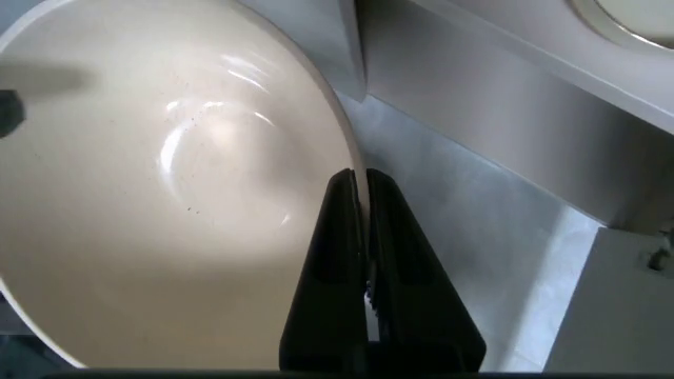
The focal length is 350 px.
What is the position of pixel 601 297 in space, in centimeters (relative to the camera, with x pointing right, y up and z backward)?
(33.5, -13.7, -42.8)

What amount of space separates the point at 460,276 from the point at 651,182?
301mm

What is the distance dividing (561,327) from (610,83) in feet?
1.402

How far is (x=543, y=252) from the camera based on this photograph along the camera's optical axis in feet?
1.931

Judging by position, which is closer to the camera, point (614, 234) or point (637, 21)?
point (637, 21)

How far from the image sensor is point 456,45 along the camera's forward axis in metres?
0.466

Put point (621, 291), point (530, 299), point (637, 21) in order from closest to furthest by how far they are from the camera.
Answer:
1. point (637, 21)
2. point (621, 291)
3. point (530, 299)

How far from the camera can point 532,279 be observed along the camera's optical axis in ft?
1.941

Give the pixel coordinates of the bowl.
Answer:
[158, 180]

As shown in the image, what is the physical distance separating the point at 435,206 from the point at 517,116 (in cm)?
21.2

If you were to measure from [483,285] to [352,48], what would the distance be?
480 millimetres

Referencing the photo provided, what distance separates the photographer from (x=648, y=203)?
1.443 ft

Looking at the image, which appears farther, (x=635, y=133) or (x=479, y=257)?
(x=479, y=257)

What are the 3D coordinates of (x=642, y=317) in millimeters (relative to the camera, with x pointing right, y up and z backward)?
(324, -136, -359)

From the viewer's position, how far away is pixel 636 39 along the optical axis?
177 mm

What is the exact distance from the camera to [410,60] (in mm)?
482

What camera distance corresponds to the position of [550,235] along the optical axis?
58.6 centimetres

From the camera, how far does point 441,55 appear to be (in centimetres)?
47.1
